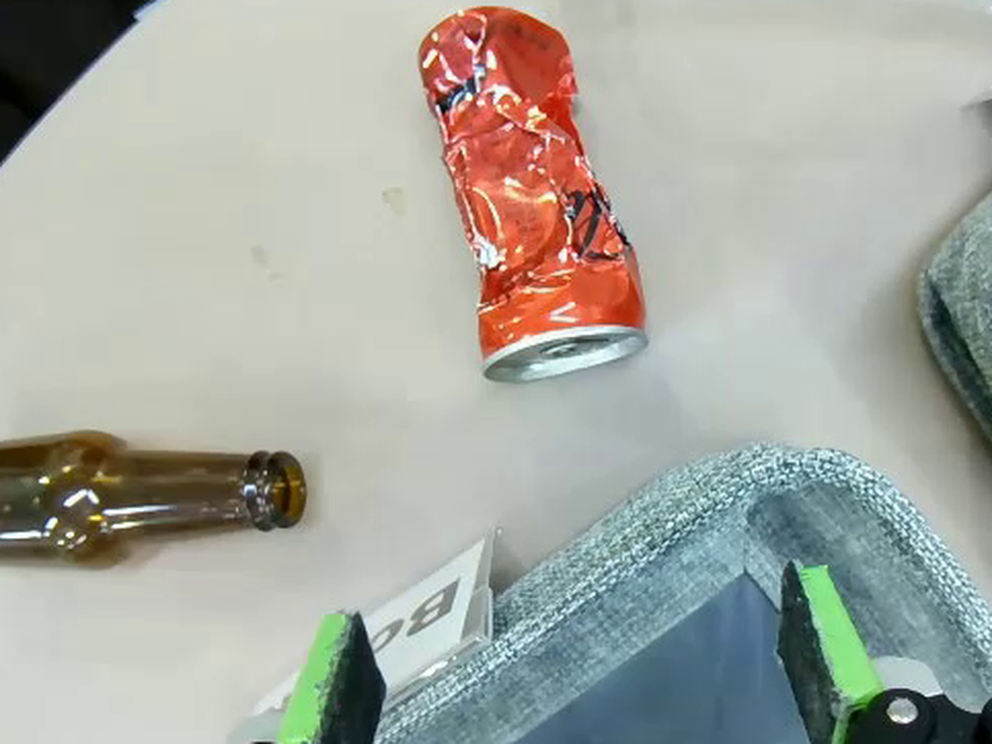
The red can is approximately 4 centimeters in width.
